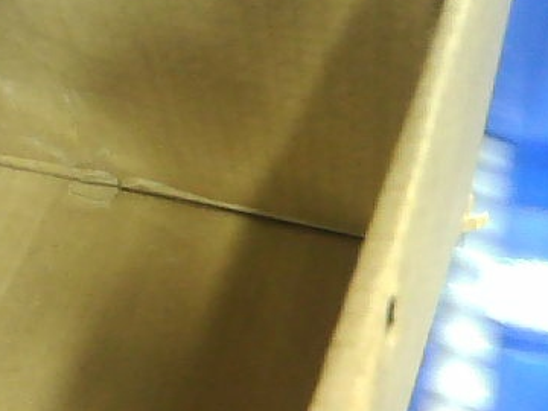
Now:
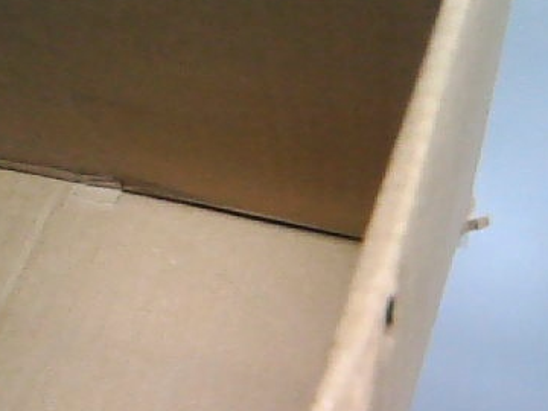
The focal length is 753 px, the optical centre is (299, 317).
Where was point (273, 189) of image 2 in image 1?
[272, 187]
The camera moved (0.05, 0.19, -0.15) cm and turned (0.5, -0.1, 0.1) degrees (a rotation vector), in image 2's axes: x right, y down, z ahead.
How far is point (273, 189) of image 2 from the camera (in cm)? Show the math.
Same point in image 1: (272, 187)
Lens distortion: small
With the camera's turn undone = (272, 187) rotated by (-0.5, 0.1, -0.1) degrees = (273, 194)
Parallax in y = 194 − 189 = 5 px, too small to triangulate
Depth ≈ 31.4 cm
